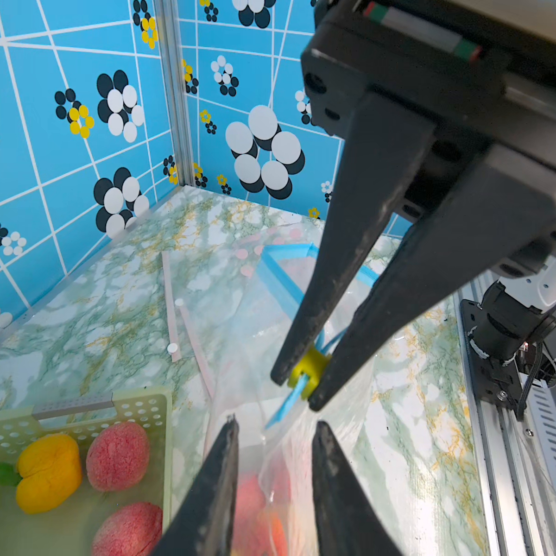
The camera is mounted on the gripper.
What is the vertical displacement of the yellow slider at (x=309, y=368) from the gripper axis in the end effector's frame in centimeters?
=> up 1.8 cm
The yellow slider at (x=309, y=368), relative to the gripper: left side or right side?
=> right
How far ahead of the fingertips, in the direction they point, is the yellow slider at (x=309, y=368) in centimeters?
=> around 0.9 cm
